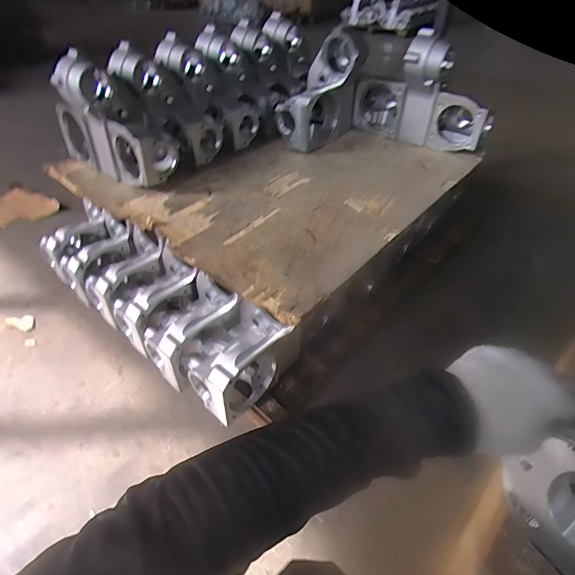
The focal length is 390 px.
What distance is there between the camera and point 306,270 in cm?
85.8

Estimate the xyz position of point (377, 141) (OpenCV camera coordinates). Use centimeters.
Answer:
(32.7, -52.8, 139.1)

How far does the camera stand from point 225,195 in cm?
108.2

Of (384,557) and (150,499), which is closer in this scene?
(150,499)

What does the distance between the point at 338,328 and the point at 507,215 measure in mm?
1092

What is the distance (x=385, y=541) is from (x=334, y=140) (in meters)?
1.22

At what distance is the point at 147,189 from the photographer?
3.554ft

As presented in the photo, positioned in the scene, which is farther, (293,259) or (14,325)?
(14,325)

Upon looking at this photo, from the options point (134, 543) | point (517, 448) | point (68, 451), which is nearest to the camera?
point (134, 543)

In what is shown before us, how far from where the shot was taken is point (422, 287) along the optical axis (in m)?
1.44

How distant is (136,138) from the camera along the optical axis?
1.03m

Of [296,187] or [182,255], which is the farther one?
[296,187]

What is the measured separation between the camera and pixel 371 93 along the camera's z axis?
1410 mm

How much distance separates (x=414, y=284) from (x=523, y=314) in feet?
1.39

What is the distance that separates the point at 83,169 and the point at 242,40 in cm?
69.2

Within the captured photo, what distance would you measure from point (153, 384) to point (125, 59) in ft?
3.05

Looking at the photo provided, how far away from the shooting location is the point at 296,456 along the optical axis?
261 mm

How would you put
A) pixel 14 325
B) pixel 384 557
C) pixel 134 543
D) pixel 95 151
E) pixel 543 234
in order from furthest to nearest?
1. pixel 543 234
2. pixel 14 325
3. pixel 95 151
4. pixel 384 557
5. pixel 134 543

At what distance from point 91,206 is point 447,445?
1.29 metres

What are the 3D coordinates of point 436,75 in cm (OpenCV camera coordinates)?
(44.9, -64.0, 116.2)

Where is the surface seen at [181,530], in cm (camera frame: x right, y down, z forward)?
(-6.2, 14.2, 22.4)

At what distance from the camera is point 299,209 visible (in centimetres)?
103.2

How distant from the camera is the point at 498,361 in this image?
33.4 cm
